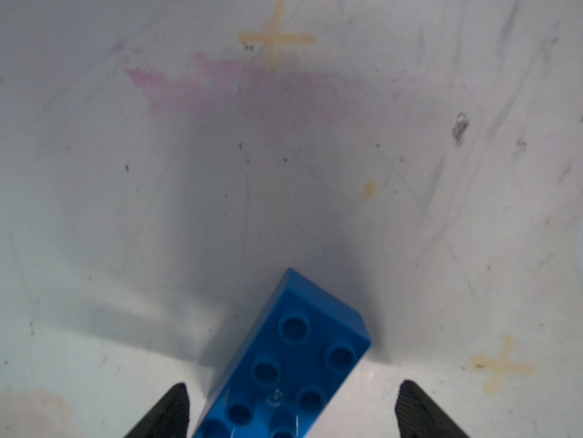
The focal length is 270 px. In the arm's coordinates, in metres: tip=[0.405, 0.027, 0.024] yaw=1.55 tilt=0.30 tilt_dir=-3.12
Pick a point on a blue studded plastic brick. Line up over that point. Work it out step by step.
Blue studded plastic brick: pixel (283, 375)
Going straight down, the gripper lands at: (293, 385)
Error right in the picture ≈ -0.003 m
Error up in the picture ≈ 0.008 m
Picture right, in the arm's axes = (cos(yaw), sin(yaw)) = (cos(1.55), sin(1.55)) = (0.021, 1.000)
Picture up, in the arm's axes = (-sin(yaw), cos(yaw)) = (-1.000, 0.021)
Move = error right · picture right + error up · picture up = -0.003 · (0.021, 1.000) + 0.008 · (-1.000, 0.021) = (-0.008, -0.003) m
Goal = tip + move = (0.405, 0.027) + (-0.008, -0.003) = (0.397, 0.024) m
Length of the move = √((-0.008)² + (-0.003)²) = 0.009 m
Already lined up (within 0.02 m)? 0.009 < 0.02, so yes
